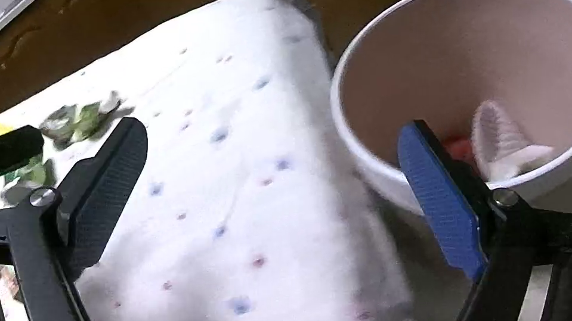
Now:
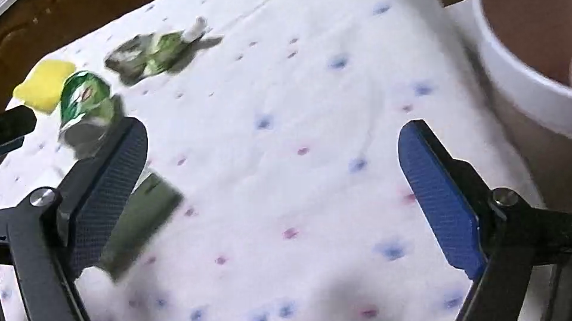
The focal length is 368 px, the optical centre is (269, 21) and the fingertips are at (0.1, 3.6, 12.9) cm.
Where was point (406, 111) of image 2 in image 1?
[265, 186]
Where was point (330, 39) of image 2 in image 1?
[217, 112]
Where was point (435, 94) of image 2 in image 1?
[292, 169]
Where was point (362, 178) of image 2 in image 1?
[222, 243]
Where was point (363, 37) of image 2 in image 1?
[243, 111]
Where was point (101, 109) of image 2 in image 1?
[32, 175]
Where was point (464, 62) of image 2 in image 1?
[330, 135]
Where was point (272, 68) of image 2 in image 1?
[168, 139]
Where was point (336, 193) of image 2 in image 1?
[206, 253]
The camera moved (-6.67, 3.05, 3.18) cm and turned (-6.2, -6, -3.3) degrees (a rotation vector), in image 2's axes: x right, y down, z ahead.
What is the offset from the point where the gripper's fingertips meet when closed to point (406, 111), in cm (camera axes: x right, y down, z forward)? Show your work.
In image 1: (265, 186)
Lens distortion: too large to triangulate
Estimated depth ≈ 20.8 cm
Right of the camera ≈ 8.3 cm
Down from the camera ≈ 5.5 cm
From the fingertips = (right, down, depth) - fingertips = (8.3, 5.5, 20.8) - (0.1, 3.6, 12.9) = (8.2, 1.9, 7.9) cm
Would the fingertips close on that exact spot? no
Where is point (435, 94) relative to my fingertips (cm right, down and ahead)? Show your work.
In image 1: (292, 169)
Lens distortion: too large to triangulate
Estimated depth ≈ 20.8 cm
Right of the camera ≈ 10.2 cm
Down from the camera ≈ 4.5 cm
From the fingertips = (right, down, depth) - fingertips = (10.2, 4.5, 20.8) - (0.1, 3.6, 12.9) = (10.1, 0.9, 7.9) cm
Would the fingertips close on that exact spot? no
